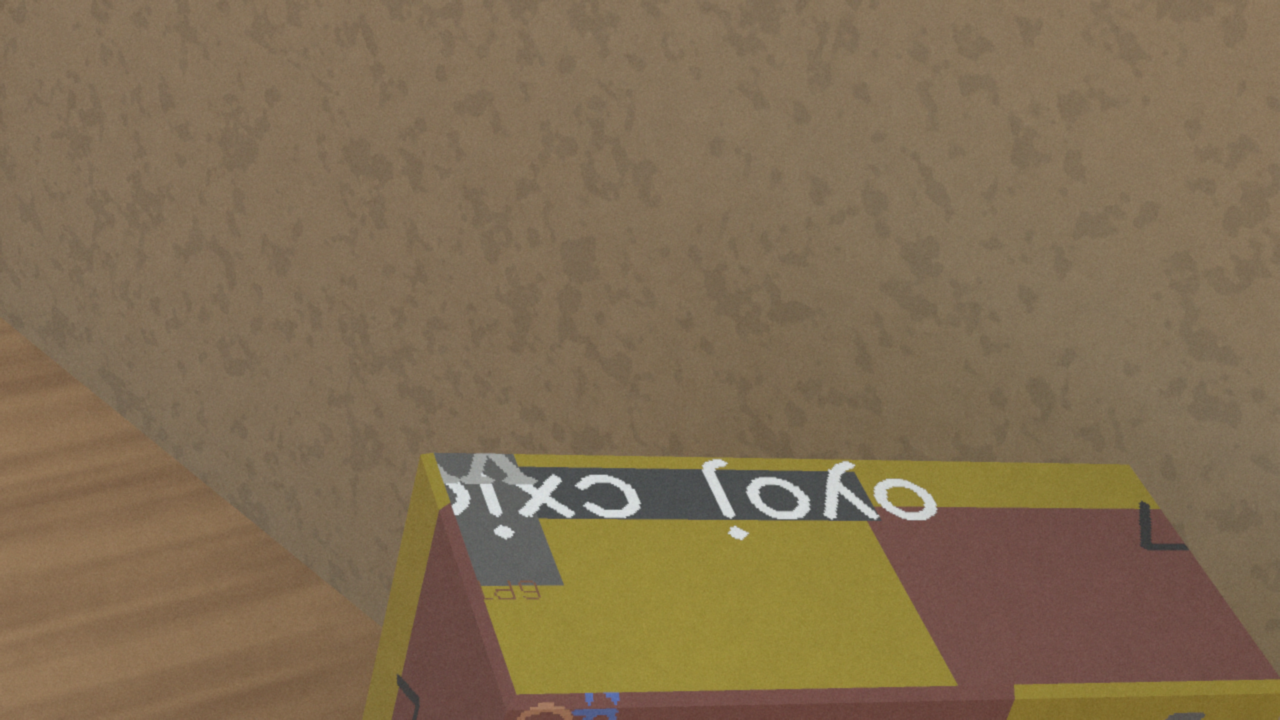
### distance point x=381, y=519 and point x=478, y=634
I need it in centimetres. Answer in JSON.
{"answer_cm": 13.5}

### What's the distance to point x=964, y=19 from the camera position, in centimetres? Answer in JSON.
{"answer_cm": 23.5}

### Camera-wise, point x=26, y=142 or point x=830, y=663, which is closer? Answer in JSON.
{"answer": "point x=830, y=663"}

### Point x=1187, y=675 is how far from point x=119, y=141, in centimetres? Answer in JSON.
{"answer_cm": 18.5}

